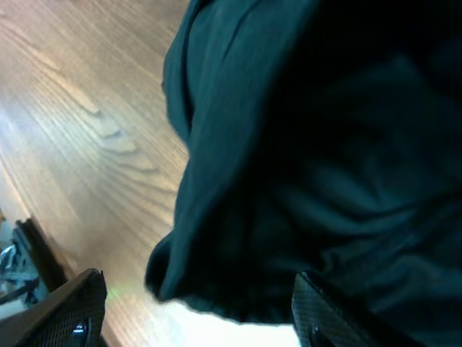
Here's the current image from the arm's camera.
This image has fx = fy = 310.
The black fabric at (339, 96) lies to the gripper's right.
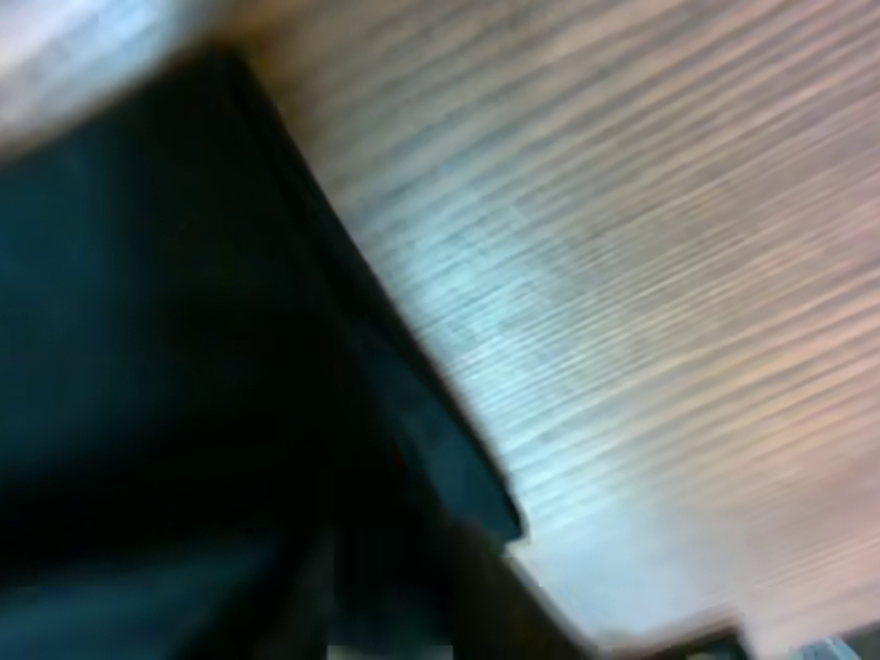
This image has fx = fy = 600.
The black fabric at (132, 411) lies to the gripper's left.
